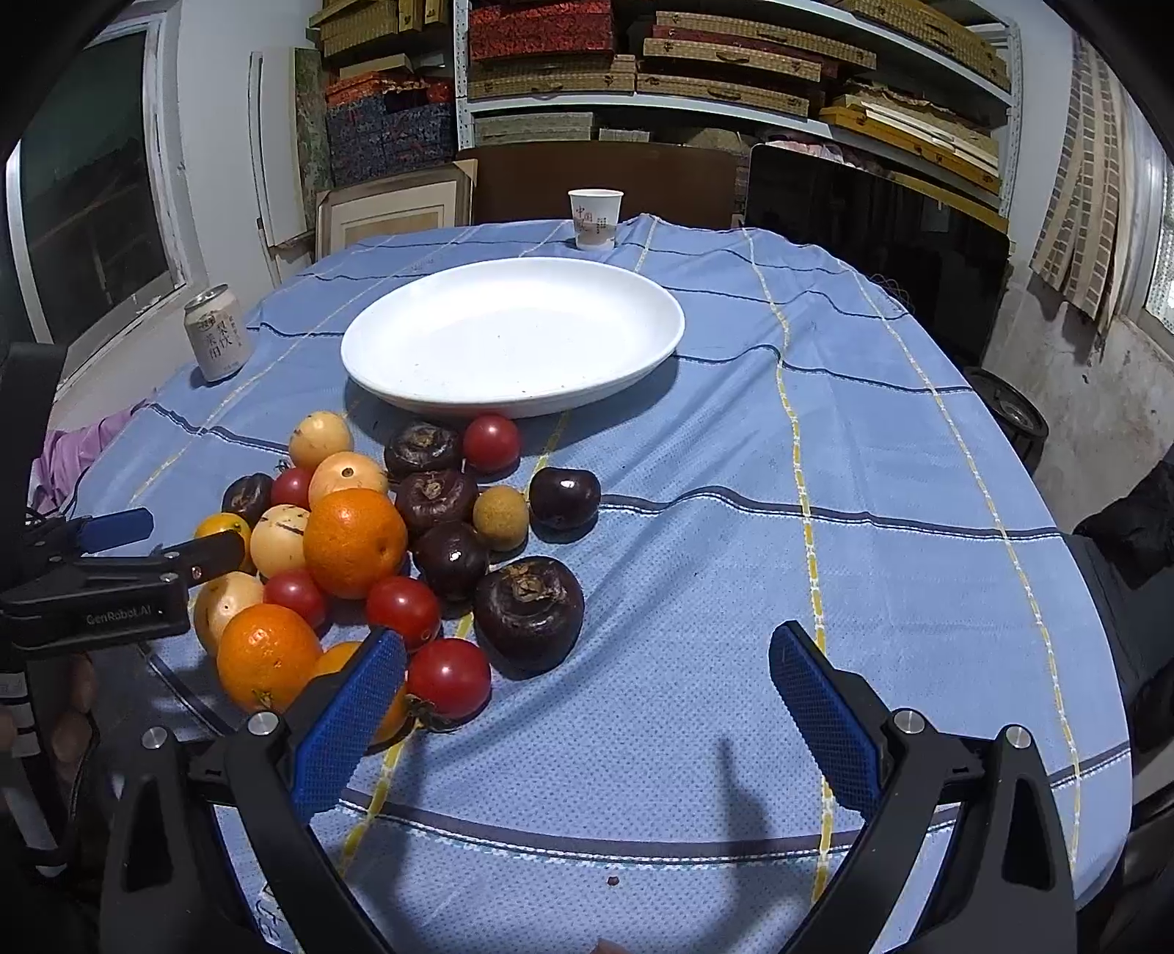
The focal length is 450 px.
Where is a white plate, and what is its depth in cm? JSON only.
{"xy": [507, 336], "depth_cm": 34.2}
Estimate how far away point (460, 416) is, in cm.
23.8
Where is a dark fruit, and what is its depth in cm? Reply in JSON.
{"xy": [527, 607], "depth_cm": 16.2}
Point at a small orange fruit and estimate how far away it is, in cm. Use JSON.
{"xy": [356, 538], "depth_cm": 16.1}
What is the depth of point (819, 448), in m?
0.258
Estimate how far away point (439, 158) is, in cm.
119.7
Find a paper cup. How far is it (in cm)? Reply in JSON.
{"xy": [593, 207], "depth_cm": 50.1}
